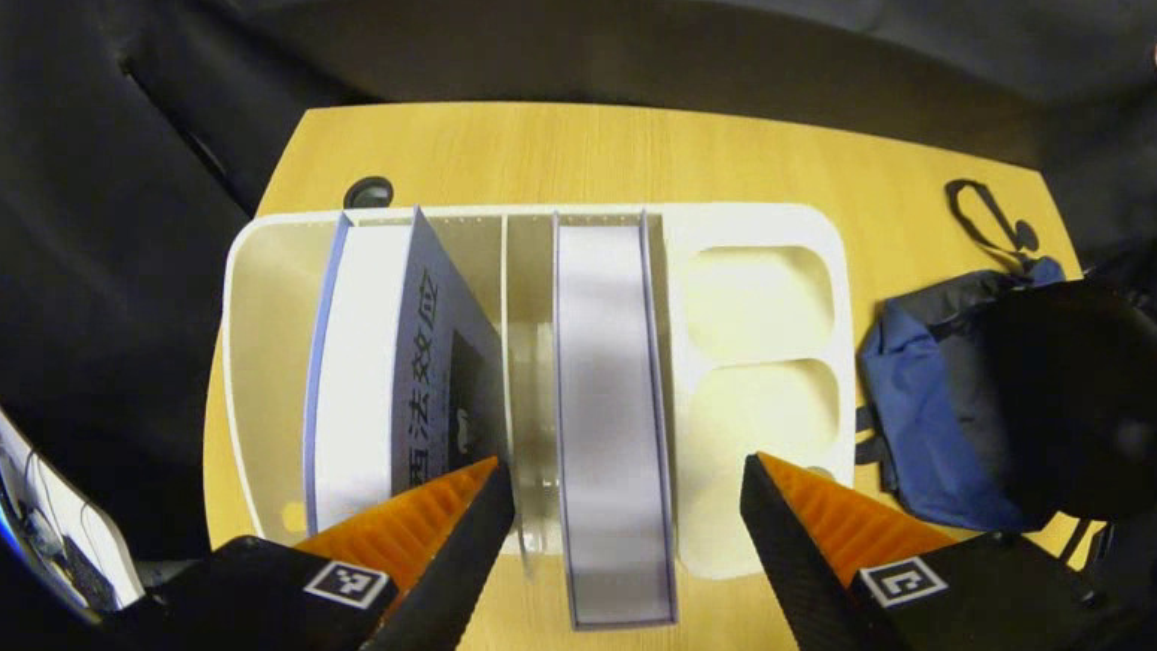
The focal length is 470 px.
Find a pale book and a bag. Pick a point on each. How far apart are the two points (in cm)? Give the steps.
Pale book: pixel (611, 397), depth ≈ 14.8 cm
Bag: pixel (924, 412), depth ≈ 37.0 cm
Offset in the image plane ≈ 30.0 cm
Depth offset = 37.0 - 14.8 = 22.2 cm
Distance = √(offset in the image plane² + depth offset²) = √(30.0² + 22.2²) = 37.3 cm
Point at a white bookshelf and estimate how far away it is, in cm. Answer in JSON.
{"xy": [260, 323], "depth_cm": 21.3}
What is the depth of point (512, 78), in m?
0.462
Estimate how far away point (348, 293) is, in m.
0.145
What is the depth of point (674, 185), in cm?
47.3
